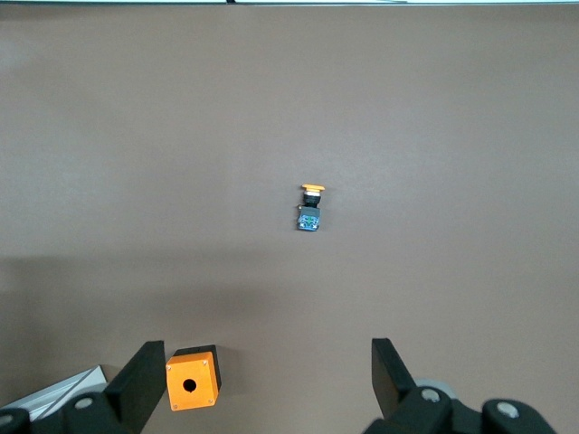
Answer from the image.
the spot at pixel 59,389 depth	60.3 centimetres.
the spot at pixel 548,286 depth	63.2 centimetres.
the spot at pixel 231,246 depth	62.2 centimetres.
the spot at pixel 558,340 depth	63.8 centimetres.
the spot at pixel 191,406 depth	57.4 centimetres.
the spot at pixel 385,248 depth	62.6 centimetres.
